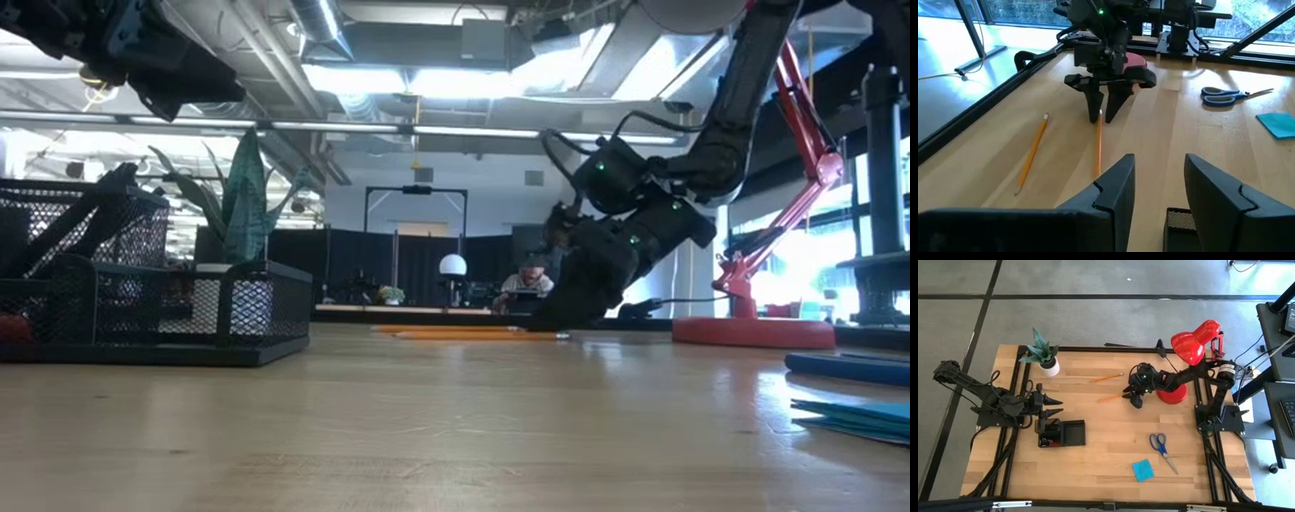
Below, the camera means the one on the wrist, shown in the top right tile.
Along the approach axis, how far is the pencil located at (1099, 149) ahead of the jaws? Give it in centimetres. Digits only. 26.6
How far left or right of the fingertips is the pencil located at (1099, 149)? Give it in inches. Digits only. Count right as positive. -2.9
